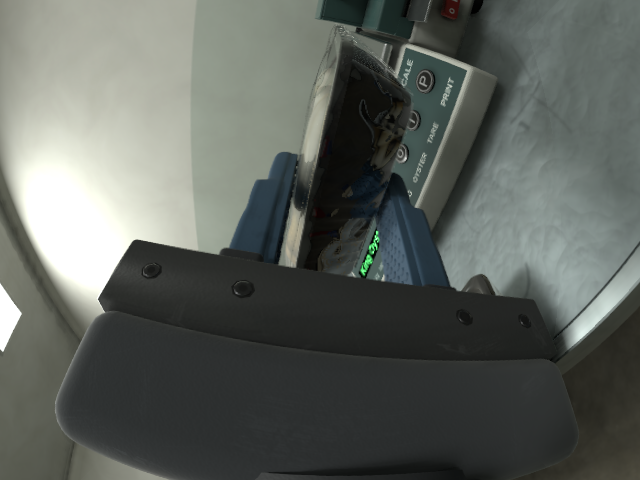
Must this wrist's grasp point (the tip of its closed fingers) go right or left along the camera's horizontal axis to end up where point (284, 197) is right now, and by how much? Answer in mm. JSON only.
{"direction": "left", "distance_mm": 22}

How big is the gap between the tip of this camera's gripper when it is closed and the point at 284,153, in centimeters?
2.9

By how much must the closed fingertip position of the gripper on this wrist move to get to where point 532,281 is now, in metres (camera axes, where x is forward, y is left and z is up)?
(0.029, -0.141, -0.059)

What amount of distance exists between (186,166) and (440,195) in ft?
3.77

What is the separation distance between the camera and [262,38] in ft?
2.85

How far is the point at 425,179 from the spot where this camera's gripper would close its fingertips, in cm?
15.5

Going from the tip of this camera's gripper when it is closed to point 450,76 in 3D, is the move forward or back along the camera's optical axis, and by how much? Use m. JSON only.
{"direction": "forward", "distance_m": 0.070}

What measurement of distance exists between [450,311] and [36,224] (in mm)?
2122

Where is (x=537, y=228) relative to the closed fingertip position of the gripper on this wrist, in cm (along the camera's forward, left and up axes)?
(2.9, -14.5, -2.2)

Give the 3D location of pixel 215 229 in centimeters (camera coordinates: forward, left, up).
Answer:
(140.0, 49.6, 5.0)

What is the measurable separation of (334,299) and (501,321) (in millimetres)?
43

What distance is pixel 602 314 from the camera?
0.12 metres

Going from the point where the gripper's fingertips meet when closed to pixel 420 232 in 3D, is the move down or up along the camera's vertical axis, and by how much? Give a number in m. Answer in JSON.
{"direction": "down", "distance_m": 0.027}

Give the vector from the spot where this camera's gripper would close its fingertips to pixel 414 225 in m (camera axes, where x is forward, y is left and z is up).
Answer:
(-0.038, -0.027, -0.025)

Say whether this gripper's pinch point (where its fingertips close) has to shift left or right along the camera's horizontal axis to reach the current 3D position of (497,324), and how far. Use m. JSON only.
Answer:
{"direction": "right", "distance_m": 0.035}

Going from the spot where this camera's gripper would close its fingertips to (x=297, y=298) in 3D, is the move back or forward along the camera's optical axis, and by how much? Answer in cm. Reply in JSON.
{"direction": "back", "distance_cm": 8.8}

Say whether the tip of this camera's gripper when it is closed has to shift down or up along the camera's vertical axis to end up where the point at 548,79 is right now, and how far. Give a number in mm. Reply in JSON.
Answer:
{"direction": "up", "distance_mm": 88}

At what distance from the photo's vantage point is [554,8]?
13.6 cm

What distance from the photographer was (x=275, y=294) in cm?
6.1

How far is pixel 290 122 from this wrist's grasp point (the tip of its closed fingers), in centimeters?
102.7
